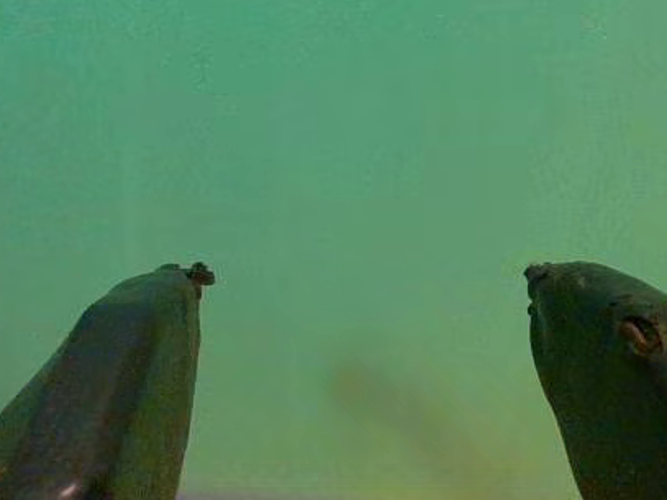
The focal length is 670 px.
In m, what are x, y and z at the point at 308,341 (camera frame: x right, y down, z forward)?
(-0.007, 0.026, 0.188)

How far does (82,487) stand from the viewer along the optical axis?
0.060m

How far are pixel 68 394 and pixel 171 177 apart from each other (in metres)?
0.107

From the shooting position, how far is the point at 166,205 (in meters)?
0.170

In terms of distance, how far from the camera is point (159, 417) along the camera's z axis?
0.254ft

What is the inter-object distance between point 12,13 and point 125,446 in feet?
0.406

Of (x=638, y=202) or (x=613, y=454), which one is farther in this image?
(x=638, y=202)

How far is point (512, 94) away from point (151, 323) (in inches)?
4.40

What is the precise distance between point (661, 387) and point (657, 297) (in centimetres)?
1.4

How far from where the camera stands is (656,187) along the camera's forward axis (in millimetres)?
167

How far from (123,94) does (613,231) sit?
129mm

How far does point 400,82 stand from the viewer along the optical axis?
0.157 m

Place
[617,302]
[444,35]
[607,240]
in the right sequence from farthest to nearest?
[607,240] > [444,35] > [617,302]

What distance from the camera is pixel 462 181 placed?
0.168 meters

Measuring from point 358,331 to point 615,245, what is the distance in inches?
2.85

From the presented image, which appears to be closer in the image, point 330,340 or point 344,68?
point 344,68

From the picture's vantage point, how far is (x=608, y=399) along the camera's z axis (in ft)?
0.261

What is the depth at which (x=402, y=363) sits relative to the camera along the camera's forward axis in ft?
0.624

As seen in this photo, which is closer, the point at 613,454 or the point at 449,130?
the point at 613,454

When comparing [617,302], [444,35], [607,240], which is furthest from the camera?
[607,240]

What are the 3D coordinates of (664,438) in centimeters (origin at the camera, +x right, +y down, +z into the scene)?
(3.4, 1.9, 6.9)

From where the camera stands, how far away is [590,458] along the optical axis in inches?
3.40

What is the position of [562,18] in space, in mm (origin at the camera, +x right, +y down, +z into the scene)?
(52, -53, 149)
